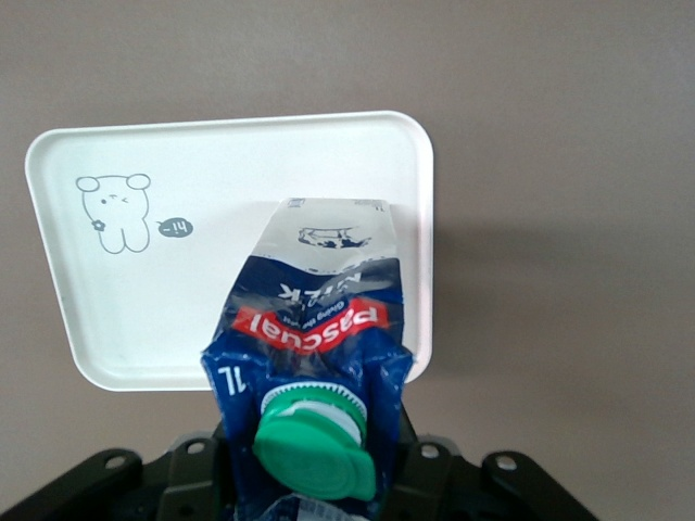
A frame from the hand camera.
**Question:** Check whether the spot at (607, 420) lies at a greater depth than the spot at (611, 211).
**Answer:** Yes

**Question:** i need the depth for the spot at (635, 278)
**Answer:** 333mm

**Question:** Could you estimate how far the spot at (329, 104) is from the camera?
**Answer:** 310mm

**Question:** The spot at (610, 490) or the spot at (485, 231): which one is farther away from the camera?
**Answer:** The spot at (610, 490)

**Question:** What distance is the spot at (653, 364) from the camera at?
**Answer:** 353mm

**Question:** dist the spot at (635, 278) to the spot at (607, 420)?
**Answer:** 132mm

